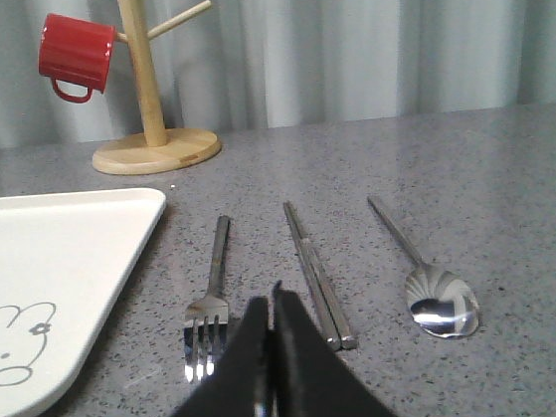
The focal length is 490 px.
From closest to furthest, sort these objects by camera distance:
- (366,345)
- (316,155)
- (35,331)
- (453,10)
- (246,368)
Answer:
(246,368), (366,345), (35,331), (316,155), (453,10)

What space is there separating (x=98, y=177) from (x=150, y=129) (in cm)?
8.5

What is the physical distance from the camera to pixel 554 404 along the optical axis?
212 millimetres

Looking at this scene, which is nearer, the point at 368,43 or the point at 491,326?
the point at 491,326

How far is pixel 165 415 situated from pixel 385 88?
20.76 inches

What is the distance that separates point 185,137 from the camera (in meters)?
0.591

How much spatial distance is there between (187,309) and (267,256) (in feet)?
0.291

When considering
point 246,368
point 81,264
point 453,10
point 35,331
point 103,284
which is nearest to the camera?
point 246,368

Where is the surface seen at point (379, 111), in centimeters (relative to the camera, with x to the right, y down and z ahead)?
(13.6, -12.9, 65.8)

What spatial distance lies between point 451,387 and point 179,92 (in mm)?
525

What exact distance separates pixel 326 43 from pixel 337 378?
1.975 ft

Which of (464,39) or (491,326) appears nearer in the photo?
(491,326)

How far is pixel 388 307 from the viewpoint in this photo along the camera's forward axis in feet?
0.924

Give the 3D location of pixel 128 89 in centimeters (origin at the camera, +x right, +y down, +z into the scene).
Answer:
(-20.1, -16.0, 65.2)

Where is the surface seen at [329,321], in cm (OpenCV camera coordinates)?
(2.8, 6.2, 26.9)

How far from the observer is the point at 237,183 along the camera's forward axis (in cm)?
47.6

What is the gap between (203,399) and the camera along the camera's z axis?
0.240ft

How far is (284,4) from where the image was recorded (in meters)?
0.590

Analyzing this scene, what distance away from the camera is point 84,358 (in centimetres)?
24.1

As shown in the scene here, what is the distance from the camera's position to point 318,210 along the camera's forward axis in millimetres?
405

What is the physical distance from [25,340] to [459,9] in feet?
1.924

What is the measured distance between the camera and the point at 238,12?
605mm

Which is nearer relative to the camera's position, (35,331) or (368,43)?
(35,331)
